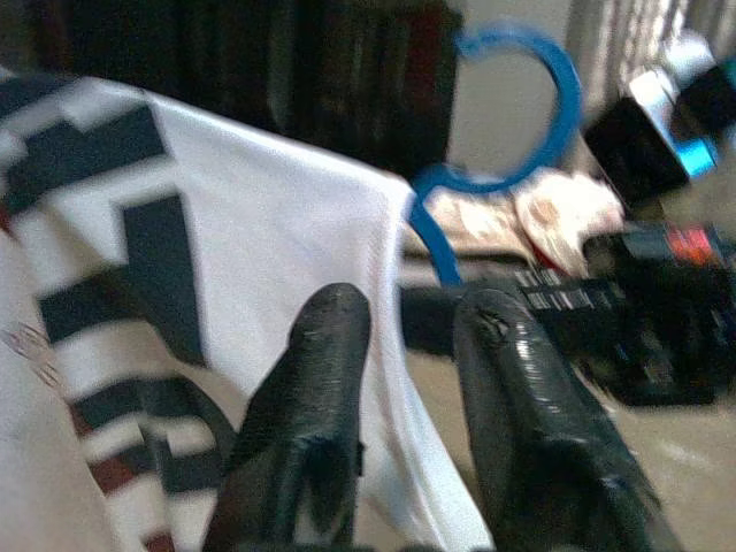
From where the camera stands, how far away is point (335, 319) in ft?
0.271

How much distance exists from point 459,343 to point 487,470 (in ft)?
0.089

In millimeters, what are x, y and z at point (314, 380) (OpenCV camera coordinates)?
(-8, 15, 67)

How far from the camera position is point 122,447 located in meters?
0.196

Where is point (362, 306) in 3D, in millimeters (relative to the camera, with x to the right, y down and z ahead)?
(-2, 6, 93)

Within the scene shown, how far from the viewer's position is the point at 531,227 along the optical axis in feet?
2.850

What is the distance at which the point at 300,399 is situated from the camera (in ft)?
0.210

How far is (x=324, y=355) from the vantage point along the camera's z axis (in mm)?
72

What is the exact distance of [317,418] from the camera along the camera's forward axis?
0.205ft

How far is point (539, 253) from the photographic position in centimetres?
84.9

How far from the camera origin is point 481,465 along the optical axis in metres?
0.076

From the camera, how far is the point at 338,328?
0.263 feet

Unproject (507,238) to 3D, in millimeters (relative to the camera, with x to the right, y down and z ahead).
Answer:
(255, -76, 880)
